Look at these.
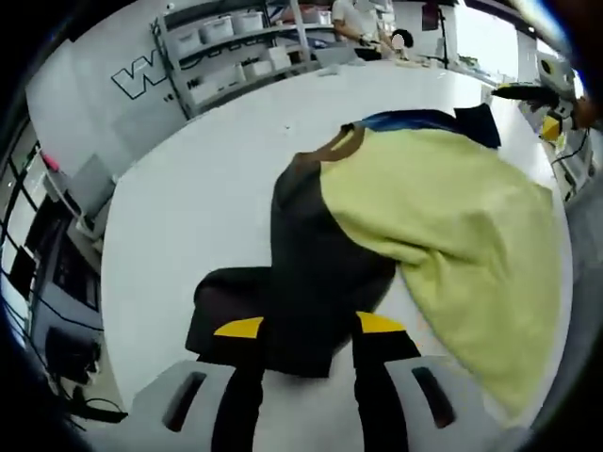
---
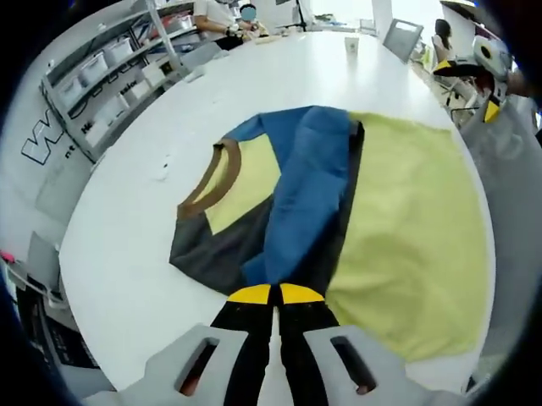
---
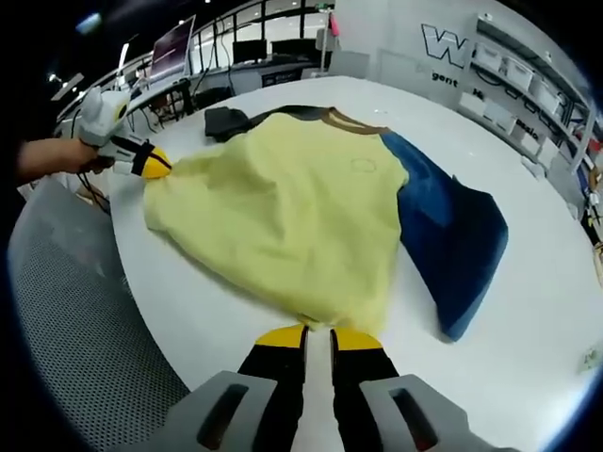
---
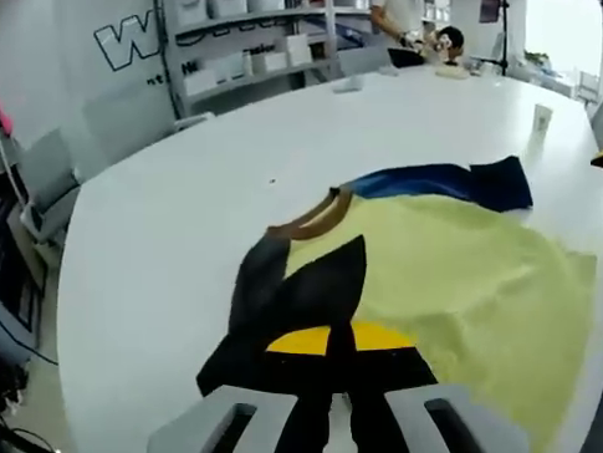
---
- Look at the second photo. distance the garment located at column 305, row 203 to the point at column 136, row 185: 35 centimetres
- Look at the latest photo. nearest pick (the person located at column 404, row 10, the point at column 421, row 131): the point at column 421, row 131
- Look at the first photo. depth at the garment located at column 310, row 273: 16 centimetres
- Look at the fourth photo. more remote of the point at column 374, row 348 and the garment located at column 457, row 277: the garment located at column 457, row 277
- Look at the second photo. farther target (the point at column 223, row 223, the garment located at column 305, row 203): the point at column 223, row 223
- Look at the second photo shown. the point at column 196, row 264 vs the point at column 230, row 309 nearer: the point at column 230, row 309
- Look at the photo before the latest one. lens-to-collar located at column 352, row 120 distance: 34 centimetres
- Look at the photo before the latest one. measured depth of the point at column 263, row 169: 18 centimetres
